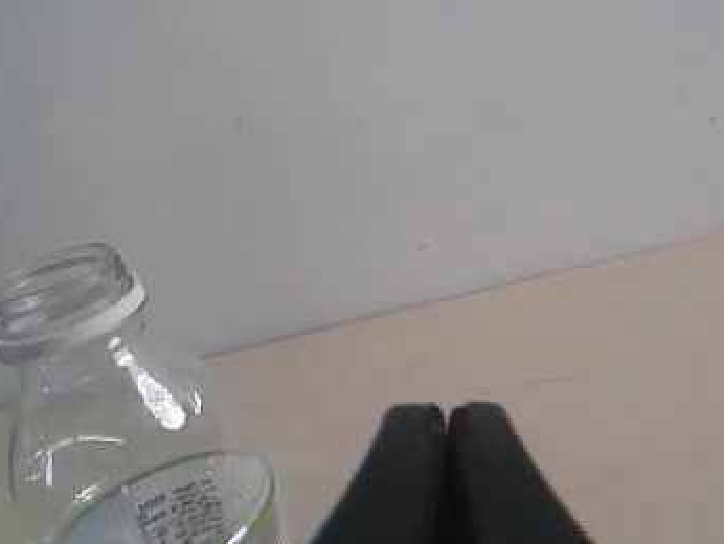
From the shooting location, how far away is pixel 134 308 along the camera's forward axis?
289 millimetres

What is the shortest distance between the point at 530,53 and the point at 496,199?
106mm

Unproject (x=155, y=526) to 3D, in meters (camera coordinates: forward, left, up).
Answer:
(0.292, 0.055, -0.068)

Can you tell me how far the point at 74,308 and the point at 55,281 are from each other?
0.013 metres

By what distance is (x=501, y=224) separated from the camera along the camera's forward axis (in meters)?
0.710

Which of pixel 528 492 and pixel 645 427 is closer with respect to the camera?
pixel 528 492

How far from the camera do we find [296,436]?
63.5 cm

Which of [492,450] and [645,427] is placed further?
[645,427]

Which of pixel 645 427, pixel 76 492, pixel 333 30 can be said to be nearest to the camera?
pixel 76 492

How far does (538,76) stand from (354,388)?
0.764 ft

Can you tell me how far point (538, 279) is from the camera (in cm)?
71.9

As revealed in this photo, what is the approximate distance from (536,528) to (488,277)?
0.650 m

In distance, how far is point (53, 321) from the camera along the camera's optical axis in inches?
11.03

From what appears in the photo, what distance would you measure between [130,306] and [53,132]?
452 millimetres

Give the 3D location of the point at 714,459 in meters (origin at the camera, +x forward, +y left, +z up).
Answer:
(0.490, -0.168, -0.089)

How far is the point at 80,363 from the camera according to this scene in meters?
0.283

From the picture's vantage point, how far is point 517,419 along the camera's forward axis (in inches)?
22.53

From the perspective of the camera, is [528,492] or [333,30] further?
[333,30]

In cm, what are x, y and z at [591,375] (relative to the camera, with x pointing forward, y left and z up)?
(58.7, -13.1, -5.9)

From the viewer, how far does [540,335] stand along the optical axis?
2.121ft

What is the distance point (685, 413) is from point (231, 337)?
35.7cm

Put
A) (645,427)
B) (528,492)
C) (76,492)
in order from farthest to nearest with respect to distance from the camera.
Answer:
(645,427) > (76,492) > (528,492)

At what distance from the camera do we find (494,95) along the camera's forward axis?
2.182 feet
